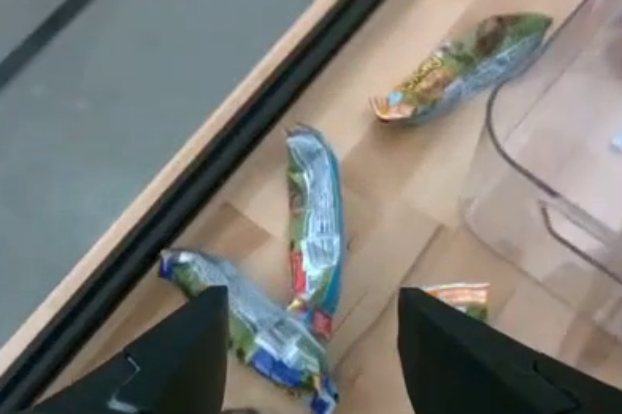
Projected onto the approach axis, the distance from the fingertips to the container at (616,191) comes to 20.3 cm.
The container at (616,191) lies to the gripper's right.
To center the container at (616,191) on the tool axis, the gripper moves 20.3 cm right and 3.5 cm down.
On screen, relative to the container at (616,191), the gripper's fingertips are lower.
